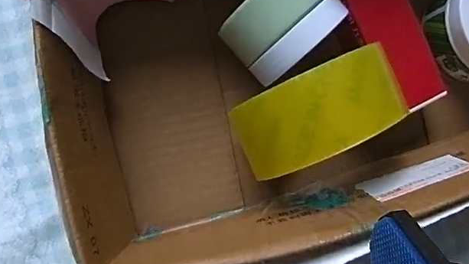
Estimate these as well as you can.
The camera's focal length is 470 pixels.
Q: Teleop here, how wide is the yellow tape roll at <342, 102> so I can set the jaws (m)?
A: about 0.041m
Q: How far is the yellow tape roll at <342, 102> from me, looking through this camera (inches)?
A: about 8.4in
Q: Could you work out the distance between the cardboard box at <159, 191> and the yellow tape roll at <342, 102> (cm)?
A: about 13.4cm
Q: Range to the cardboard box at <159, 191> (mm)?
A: about 295mm
